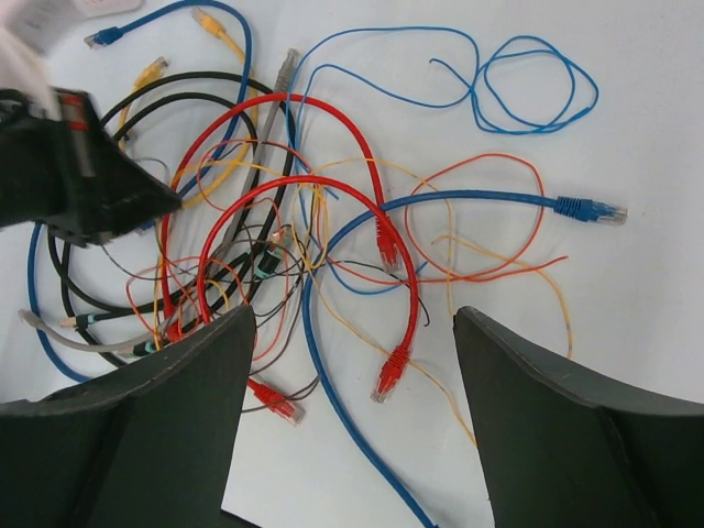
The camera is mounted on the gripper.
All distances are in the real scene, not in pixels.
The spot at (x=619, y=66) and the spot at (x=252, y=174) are 298mm apart.
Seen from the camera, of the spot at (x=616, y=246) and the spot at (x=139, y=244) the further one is the spot at (x=139, y=244).
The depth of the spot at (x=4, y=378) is 468mm.
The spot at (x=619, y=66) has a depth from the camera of 303mm.
